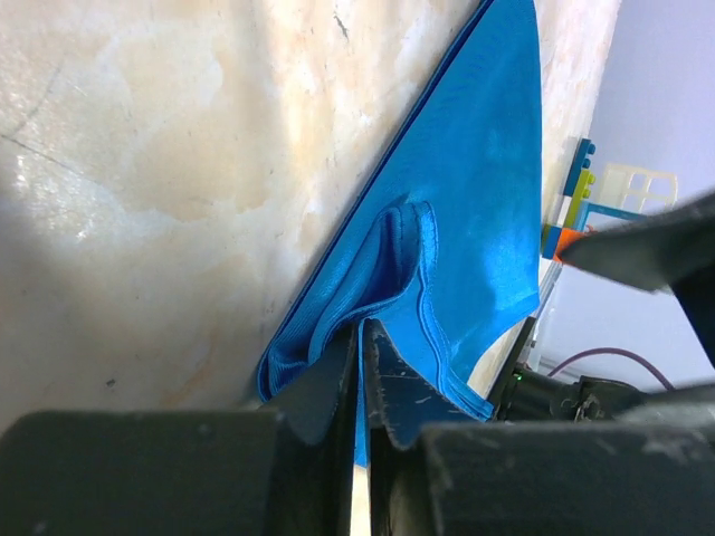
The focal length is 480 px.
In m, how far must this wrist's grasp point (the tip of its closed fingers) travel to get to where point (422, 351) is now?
0.066

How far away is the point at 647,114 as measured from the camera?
1.913 feet

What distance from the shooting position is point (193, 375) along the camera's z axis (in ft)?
0.335

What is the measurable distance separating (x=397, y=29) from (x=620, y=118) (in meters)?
0.582

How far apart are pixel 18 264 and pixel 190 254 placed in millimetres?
30

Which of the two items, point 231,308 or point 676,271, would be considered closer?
point 231,308

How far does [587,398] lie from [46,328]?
502 mm

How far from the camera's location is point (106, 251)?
76 millimetres

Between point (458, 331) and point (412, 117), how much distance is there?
14.2 centimetres

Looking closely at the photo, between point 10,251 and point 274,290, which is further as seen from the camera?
point 274,290

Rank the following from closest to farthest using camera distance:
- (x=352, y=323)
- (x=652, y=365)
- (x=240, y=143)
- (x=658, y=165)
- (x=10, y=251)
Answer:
(x=10, y=251), (x=240, y=143), (x=352, y=323), (x=658, y=165), (x=652, y=365)

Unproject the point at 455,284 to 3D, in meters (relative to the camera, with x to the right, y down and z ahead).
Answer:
(0.047, 0.008, 0.230)

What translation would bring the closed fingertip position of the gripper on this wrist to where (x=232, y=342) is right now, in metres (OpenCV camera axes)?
(-0.029, -0.002, -0.040)

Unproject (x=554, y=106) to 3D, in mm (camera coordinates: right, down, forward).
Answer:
(145, -118, 351)

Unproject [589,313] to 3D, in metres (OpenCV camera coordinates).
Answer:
(0.379, 0.074, 0.783)

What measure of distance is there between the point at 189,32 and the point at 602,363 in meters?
0.878

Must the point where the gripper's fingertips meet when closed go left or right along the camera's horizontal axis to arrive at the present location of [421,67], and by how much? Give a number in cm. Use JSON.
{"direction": "right", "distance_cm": 1.9}

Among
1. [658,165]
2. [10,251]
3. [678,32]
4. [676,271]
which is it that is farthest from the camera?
[658,165]

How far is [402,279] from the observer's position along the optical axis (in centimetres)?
16.0

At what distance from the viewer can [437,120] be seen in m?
0.164

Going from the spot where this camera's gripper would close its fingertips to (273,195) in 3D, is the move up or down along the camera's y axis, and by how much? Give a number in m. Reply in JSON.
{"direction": "up", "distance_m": 0.035}

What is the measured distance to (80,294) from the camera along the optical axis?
74 millimetres

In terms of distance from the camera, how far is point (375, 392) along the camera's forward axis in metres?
0.090

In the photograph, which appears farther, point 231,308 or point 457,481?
point 231,308

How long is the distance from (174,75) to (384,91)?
7.2 centimetres

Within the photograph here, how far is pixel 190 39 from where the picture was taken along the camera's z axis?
0.077 metres

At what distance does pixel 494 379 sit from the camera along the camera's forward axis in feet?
1.621
